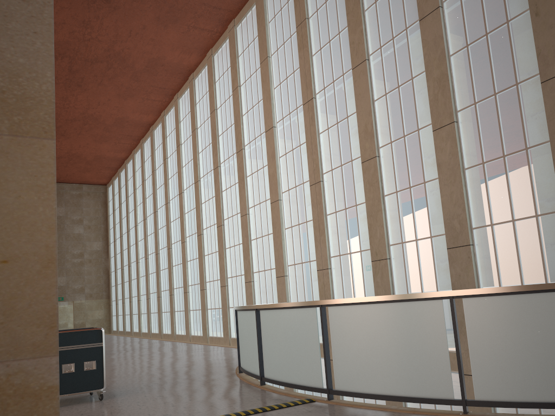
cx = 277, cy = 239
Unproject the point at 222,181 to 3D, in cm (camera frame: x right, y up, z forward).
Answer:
(-321, 337, 2796)

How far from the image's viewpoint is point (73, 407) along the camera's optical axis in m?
9.68

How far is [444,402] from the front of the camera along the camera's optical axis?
6.98 meters

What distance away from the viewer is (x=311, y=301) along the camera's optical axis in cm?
876

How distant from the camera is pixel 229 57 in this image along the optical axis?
27105mm

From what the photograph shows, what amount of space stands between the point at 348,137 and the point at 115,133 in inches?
1161

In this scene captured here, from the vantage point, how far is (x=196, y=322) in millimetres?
31684

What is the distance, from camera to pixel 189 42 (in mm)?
28255

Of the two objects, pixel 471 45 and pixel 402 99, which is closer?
pixel 471 45

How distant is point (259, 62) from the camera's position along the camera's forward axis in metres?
23.9

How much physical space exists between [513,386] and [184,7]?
2455 cm

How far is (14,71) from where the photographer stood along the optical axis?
4.59 m

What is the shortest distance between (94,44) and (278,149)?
13921mm

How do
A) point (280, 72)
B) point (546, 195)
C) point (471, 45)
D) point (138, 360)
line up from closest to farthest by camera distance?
point (546, 195)
point (471, 45)
point (138, 360)
point (280, 72)

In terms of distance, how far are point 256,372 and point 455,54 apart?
1033cm

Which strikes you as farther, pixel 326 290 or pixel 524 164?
pixel 326 290

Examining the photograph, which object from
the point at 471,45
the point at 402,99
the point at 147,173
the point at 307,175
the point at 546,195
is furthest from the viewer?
the point at 147,173

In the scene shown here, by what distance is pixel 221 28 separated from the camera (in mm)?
27077

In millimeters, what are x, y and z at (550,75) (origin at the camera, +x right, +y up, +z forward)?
(6335, 3799, 11113)

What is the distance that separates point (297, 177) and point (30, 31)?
54.1ft

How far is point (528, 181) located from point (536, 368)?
6720mm

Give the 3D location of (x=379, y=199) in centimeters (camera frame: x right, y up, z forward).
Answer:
(344, 134, 1615)

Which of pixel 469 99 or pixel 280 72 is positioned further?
pixel 280 72
